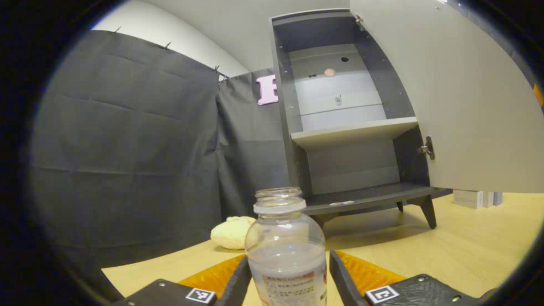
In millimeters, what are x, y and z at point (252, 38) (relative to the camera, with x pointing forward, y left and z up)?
(2334, 387, 2138)

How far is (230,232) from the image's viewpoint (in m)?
0.491

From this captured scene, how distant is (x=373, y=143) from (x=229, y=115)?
1.129 m

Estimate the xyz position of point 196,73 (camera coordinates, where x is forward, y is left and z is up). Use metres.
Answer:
(1.374, 0.703, 0.824)

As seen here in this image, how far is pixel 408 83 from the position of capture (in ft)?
1.188

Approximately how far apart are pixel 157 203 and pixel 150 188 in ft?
0.342

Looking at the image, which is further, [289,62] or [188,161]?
[188,161]

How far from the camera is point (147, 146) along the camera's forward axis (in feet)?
2.866

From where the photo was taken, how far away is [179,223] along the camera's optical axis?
0.872 m

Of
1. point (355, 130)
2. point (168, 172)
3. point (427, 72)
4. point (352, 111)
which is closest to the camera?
point (427, 72)

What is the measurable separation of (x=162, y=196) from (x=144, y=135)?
42.1cm

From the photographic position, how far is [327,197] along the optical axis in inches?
22.47

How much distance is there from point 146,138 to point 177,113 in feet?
1.088

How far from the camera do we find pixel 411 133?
0.437 meters

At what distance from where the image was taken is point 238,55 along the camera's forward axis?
8.982 ft

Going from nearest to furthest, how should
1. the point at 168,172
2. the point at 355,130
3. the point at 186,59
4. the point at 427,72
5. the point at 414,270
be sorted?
the point at 414,270, the point at 427,72, the point at 355,130, the point at 168,172, the point at 186,59

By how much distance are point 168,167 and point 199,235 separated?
1.681 ft

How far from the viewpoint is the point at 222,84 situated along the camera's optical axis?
157.4cm

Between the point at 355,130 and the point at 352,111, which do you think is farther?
the point at 352,111

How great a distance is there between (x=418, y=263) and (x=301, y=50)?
1.158 m

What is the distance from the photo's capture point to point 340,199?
1.533ft

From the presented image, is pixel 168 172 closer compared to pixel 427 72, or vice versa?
pixel 427 72

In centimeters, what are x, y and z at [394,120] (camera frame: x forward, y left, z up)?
(38.3, -32.0, 10.6)
